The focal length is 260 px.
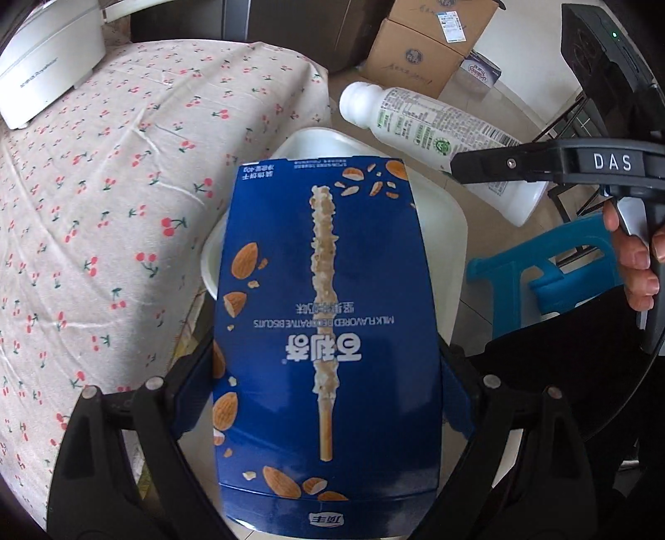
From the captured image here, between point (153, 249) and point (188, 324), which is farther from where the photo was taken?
point (188, 324)

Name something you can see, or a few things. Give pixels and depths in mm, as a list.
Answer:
- blue biscuit box (328, 290): 90 mm
- white bin (442, 207): 277 mm
- bottle (437, 133): 129 mm

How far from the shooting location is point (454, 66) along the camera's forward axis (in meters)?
0.646

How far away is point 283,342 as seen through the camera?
0.275 feet

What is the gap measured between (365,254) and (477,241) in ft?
2.242

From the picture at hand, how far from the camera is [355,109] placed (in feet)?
0.536

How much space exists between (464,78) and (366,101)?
6.442 feet

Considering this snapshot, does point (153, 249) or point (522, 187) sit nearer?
point (522, 187)

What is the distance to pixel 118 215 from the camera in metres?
0.128

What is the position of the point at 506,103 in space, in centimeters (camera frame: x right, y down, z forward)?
(158.0, -135.1, 142.7)

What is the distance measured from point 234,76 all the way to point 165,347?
0.844ft

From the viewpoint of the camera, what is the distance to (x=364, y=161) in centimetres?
11.5

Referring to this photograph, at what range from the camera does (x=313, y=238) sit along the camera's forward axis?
0.099 meters

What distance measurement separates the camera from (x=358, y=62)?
84.3 centimetres

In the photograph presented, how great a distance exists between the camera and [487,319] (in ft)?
1.760

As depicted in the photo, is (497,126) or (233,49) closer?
(233,49)

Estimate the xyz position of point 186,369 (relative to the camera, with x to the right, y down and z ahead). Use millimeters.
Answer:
(-45, 36, 71)

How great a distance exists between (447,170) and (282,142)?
18.0 centimetres
